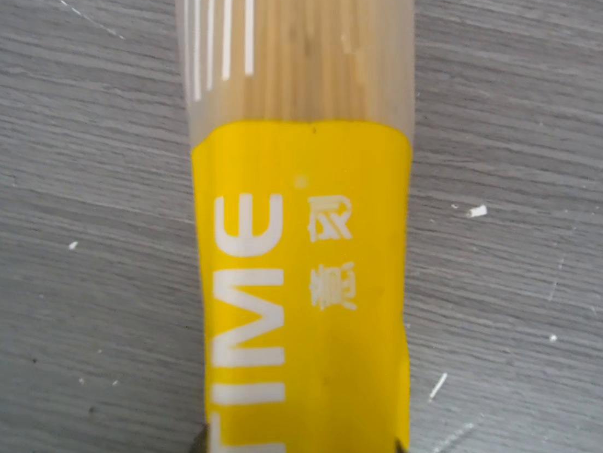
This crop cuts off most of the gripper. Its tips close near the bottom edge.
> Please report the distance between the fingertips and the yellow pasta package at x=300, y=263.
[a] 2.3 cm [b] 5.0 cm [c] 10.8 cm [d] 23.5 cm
b
